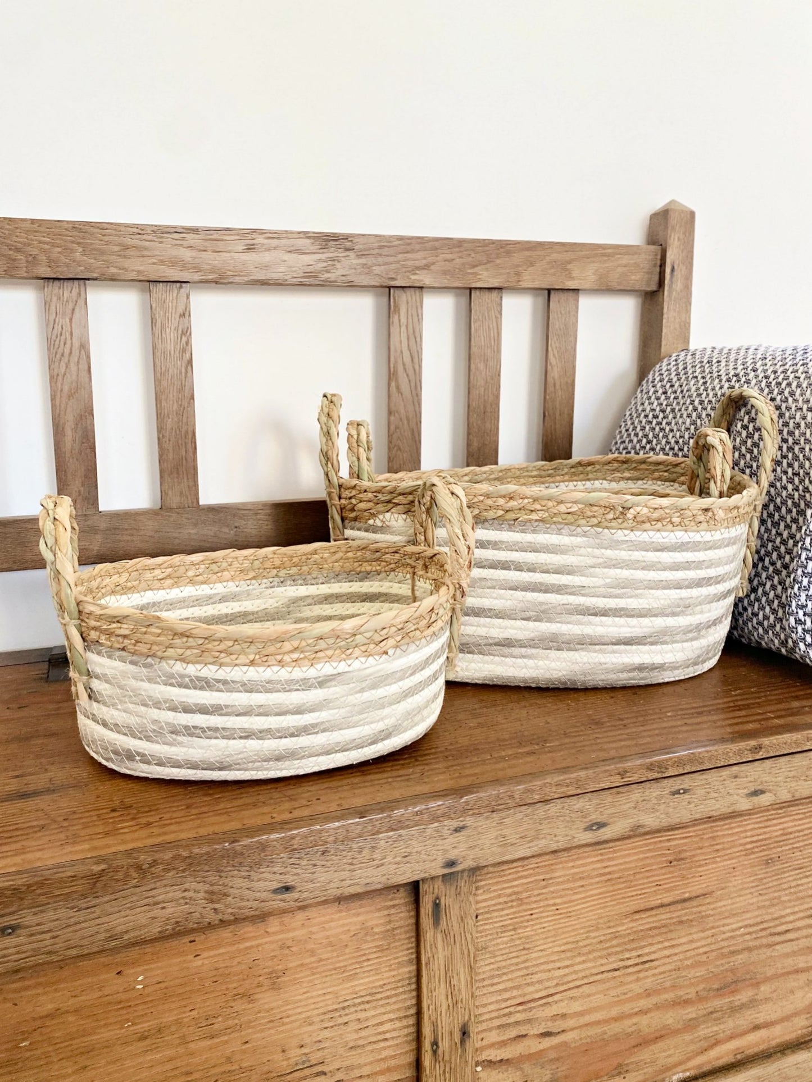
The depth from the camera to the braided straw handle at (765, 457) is 97.0 cm.
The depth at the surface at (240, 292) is 107.3 cm.
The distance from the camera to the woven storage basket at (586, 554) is 90.6 cm.
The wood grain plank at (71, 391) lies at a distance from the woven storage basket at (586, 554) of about 45.6 cm.
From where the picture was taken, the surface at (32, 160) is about 99.2 cm away.
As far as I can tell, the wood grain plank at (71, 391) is 101.6 cm from the camera.
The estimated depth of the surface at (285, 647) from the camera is 77.5 cm.
